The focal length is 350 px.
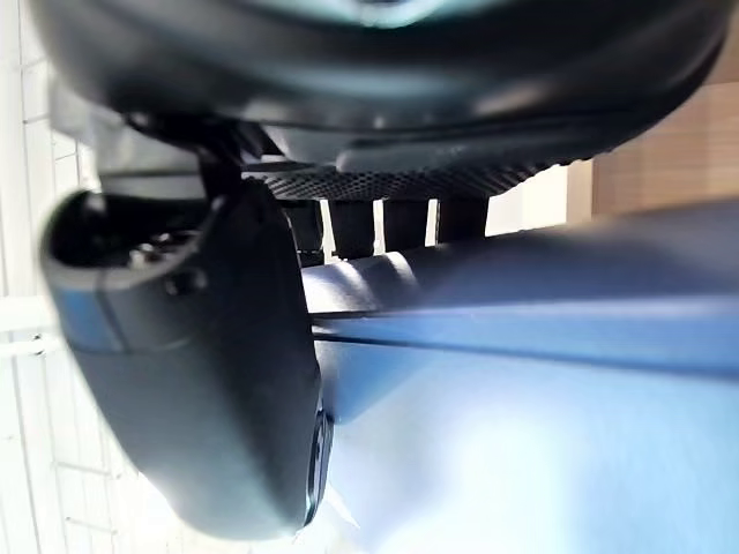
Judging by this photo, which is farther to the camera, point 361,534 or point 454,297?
point 361,534

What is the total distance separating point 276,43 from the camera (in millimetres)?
40

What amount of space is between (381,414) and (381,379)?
11 mm

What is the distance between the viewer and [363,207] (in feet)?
0.394

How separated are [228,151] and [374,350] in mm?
43

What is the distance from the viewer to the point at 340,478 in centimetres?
10.2

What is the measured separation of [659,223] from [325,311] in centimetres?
6.5

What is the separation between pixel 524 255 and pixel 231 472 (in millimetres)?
66

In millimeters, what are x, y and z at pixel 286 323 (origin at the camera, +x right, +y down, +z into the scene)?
(-16, 7, 61)

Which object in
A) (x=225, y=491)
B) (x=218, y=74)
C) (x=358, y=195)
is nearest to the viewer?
(x=218, y=74)

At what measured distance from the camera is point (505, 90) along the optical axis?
4.6 cm

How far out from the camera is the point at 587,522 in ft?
0.198

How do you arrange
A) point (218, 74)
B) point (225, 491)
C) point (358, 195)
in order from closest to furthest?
1. point (218, 74)
2. point (225, 491)
3. point (358, 195)

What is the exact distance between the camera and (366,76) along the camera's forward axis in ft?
0.143

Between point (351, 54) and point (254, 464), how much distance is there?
0.214 feet

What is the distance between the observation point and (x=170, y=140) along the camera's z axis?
48 mm

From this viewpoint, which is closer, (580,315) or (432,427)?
(580,315)

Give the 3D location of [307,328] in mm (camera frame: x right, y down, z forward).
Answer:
(-13, 9, 68)

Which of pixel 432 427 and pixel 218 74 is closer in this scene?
pixel 218 74

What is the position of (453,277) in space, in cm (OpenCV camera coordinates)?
(1.5, -0.1, 6.9)

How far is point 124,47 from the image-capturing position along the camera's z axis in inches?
1.61

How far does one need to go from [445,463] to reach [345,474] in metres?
0.039

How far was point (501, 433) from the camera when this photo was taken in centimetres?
6.1
